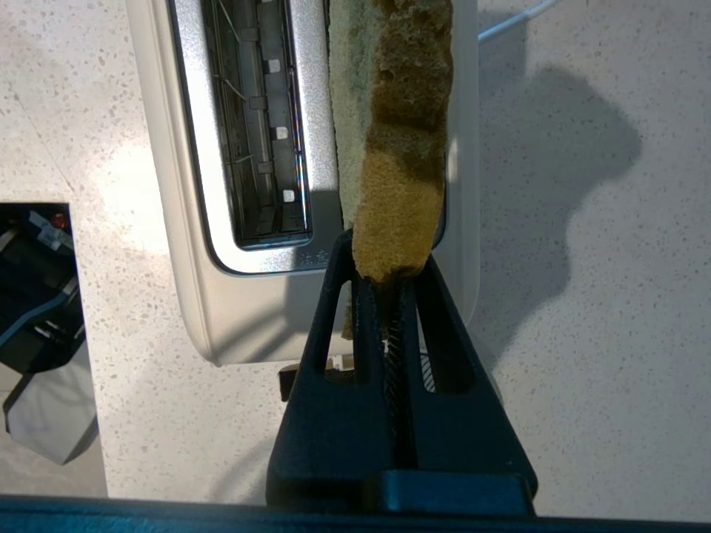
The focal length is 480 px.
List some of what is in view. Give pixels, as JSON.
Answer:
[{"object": "bread", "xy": [397, 148]}]

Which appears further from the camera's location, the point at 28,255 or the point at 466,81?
the point at 28,255

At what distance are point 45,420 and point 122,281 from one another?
0.896m

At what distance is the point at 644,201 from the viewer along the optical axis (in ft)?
1.255

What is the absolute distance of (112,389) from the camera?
363 mm

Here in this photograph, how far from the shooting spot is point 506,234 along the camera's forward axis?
375 millimetres

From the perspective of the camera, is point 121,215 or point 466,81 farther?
point 121,215

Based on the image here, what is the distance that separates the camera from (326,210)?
0.600 feet

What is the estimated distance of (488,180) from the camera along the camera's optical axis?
36.2cm

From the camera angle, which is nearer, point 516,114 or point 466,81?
point 466,81

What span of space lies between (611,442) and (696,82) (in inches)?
12.00

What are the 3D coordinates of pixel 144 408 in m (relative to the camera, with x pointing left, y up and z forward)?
(0.168, -0.112, 0.371)

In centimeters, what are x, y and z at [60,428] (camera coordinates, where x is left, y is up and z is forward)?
(64.9, -35.6, 101.6)

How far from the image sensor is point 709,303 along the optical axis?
414 mm

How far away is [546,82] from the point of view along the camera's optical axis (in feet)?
1.145

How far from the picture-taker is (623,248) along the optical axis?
391 mm

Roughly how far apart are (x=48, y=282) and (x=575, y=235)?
3.300ft

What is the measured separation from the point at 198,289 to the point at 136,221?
182 mm
